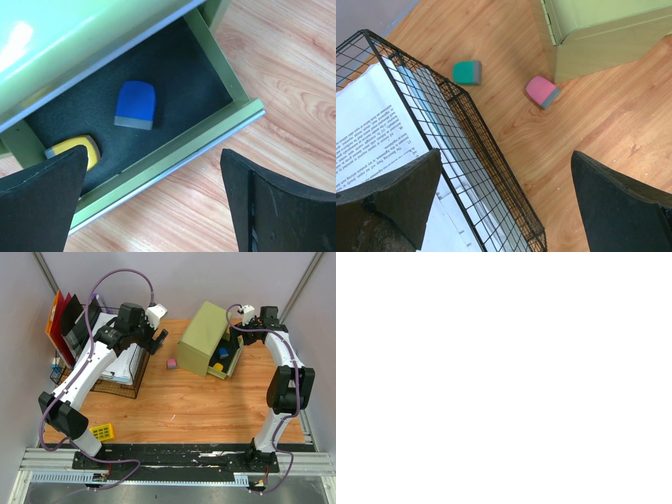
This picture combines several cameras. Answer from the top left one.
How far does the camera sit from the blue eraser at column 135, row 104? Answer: Roughly 250 millimetres.
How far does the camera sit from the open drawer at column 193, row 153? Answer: Roughly 225 millimetres.
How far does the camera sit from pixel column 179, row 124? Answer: Roughly 278 millimetres.
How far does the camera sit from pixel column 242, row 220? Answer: Roughly 107 millimetres.
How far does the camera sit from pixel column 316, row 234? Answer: Roughly 59 millimetres.
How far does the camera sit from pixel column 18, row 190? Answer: Roughly 78 millimetres.
